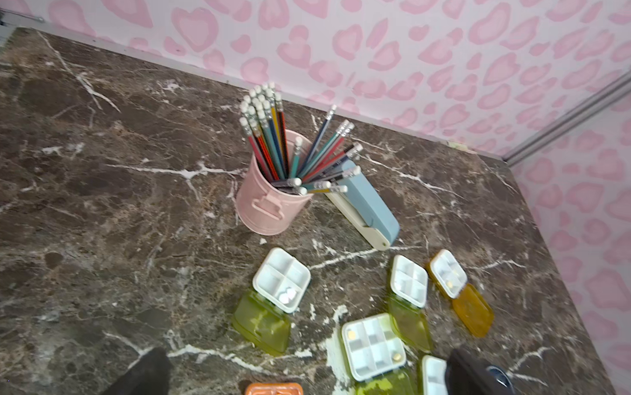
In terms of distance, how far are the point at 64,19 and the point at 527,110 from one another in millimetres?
986

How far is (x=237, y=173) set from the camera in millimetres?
451

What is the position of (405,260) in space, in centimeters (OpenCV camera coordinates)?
(15.2, 10.1, 49.4)

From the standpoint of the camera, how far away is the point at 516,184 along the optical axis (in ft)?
2.717

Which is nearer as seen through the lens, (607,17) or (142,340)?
(142,340)

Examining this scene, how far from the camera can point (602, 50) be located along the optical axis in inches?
24.57

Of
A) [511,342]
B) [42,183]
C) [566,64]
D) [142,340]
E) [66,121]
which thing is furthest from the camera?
[566,64]

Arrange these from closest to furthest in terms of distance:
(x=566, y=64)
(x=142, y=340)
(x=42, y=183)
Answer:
(x=142, y=340)
(x=42, y=183)
(x=566, y=64)

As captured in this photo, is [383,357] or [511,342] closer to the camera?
[383,357]

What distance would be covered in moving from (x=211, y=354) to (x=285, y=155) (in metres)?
0.234

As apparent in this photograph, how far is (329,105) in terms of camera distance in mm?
629

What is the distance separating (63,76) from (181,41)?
185 mm

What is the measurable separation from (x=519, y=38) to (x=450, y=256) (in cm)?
42.2

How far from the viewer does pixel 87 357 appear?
27.8 centimetres

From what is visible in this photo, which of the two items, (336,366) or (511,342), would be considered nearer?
(336,366)

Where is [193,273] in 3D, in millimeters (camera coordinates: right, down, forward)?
(-154, 89, 356)

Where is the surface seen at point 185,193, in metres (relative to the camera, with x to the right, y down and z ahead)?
(-0.183, -0.005, 0.399)

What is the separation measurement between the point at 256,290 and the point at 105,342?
16.5 centimetres

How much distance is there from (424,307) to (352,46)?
45.9 cm

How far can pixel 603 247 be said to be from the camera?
0.706m

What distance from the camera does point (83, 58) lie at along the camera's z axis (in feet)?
1.402

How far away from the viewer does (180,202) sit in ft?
1.280

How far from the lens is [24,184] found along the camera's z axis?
1.052ft
